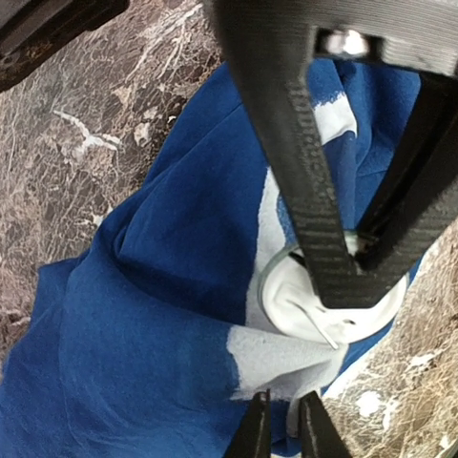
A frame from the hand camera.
### Depth to the brooch located at column 284, row 303, please.
9 cm.

### The brooch located at column 284, row 303 — how much sideways and how much up or down to line up?
0 cm left, 3 cm up.

